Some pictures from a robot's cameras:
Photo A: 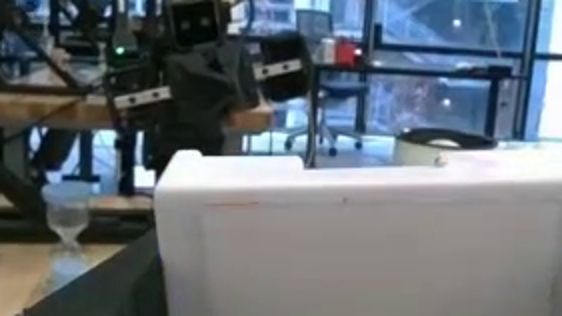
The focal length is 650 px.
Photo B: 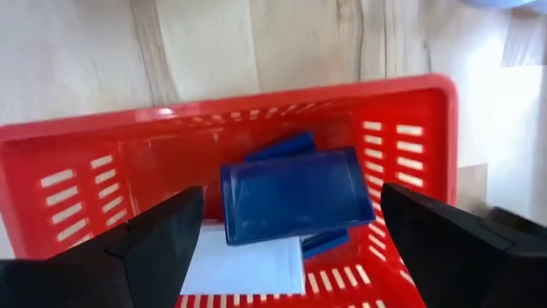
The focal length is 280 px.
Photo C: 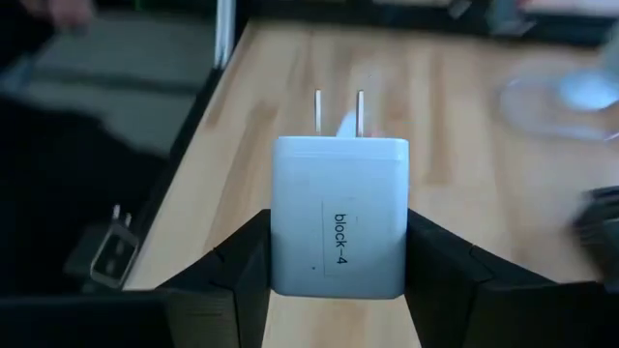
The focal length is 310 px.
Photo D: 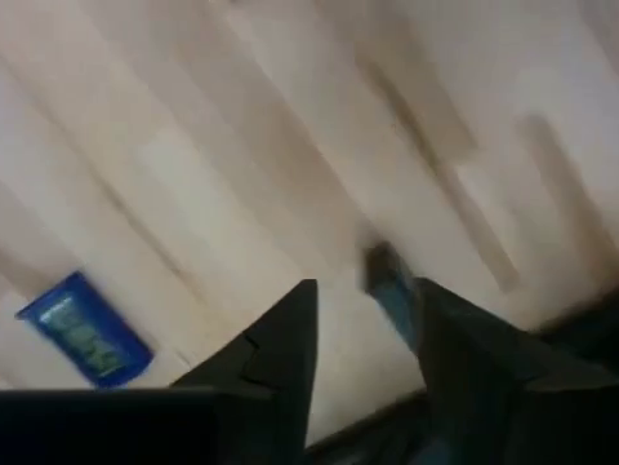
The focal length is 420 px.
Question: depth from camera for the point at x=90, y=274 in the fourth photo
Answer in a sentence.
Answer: Looking through the camera, the point at x=90, y=274 in the fourth photo is about 0.22 m away.

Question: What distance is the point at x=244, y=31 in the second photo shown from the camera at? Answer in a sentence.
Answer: The depth of the point at x=244, y=31 in the second photo shown is 0.14 m.

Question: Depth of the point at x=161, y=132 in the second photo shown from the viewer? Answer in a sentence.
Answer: In camera coordinates, the point at x=161, y=132 in the second photo shown has a depth of 0.13 m.

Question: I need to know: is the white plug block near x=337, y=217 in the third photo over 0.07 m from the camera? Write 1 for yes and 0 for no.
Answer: 1

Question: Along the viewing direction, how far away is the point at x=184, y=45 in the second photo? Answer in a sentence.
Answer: Along the camera's viewing axis, the point at x=184, y=45 in the second photo is 0.14 m out.

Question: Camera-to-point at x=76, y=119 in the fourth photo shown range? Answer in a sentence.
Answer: The camera sees the point at x=76, y=119 in the fourth photo shown at a depth of 0.20 m.

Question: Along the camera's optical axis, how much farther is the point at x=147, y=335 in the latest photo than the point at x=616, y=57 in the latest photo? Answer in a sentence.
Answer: Taking the point at x=616, y=57 in the latest photo as the reference, the point at x=147, y=335 in the latest photo is farther away by 0.08 m.

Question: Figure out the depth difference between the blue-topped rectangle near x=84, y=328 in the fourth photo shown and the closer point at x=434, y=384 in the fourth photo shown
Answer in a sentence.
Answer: Along the optical axis, the blue-topped rectangle near x=84, y=328 in the fourth photo shown lies beyond the point at x=434, y=384 in the fourth photo shown by 0.14 m.

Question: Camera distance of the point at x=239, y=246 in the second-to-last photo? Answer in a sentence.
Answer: The point at x=239, y=246 in the second-to-last photo has a depth from the camera of 0.08 m.

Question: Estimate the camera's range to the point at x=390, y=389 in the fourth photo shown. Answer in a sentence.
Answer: Looking through the camera, the point at x=390, y=389 in the fourth photo shown is about 0.22 m away.

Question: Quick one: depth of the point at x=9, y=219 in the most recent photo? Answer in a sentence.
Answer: Looking through the camera, the point at x=9, y=219 in the most recent photo is about 0.22 m away.

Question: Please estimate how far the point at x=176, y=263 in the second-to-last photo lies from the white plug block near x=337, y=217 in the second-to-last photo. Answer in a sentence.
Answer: The white plug block near x=337, y=217 in the second-to-last photo lies at a distance from the point at x=176, y=263 in the second-to-last photo of about 0.28 m.

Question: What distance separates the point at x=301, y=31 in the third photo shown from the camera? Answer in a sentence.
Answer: The point at x=301, y=31 in the third photo shown is at a depth of 0.52 m.

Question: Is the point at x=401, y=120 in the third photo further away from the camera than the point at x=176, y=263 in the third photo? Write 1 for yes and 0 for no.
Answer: 1

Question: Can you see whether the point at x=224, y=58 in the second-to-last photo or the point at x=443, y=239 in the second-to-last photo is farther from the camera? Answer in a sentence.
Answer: Measured from the camera, the farther of the point at x=224, y=58 in the second-to-last photo and the point at x=443, y=239 in the second-to-last photo is the point at x=224, y=58 in the second-to-last photo.

